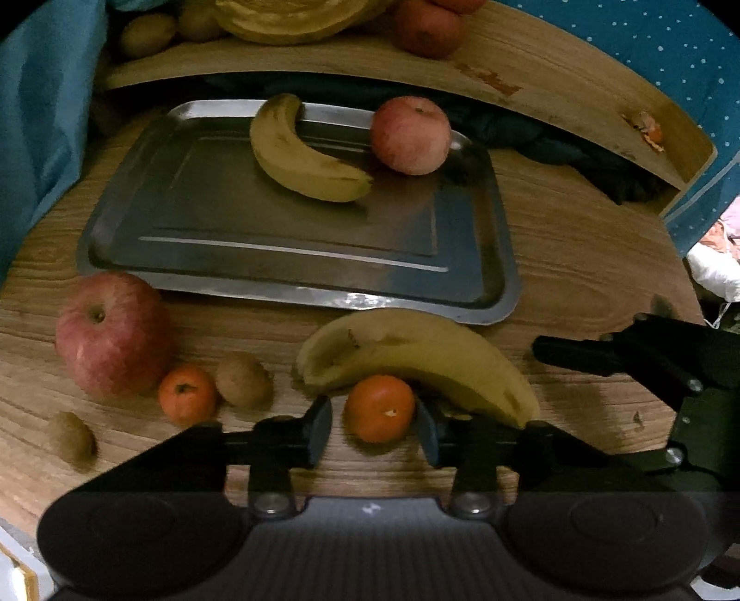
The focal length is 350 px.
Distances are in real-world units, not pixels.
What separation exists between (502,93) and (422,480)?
0.295 m

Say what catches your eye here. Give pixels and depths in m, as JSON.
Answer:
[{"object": "big curved yellow banana", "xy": [416, 356], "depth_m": 0.157}, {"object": "steel tray", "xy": [296, 278], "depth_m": 0.196}]

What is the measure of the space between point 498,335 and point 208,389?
0.541ft

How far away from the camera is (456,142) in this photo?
27.0 centimetres

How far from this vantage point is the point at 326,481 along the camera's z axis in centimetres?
15.2

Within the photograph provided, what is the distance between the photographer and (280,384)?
168 millimetres

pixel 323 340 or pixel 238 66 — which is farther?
pixel 238 66

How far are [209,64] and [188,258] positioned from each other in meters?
0.177

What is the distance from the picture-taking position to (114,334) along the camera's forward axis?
11.3 cm

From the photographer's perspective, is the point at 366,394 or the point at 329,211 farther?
the point at 329,211

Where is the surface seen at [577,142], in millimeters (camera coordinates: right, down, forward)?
(210, -182, 270)

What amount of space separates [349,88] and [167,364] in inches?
9.88

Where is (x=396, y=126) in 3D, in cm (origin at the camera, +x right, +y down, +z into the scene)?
(1.6, -13.4, 21.0)

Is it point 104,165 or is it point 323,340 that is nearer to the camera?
point 323,340

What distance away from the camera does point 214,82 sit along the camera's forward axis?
225 millimetres

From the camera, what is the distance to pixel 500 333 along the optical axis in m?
0.202

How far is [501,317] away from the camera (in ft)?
0.628

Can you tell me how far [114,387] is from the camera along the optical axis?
0.381 ft
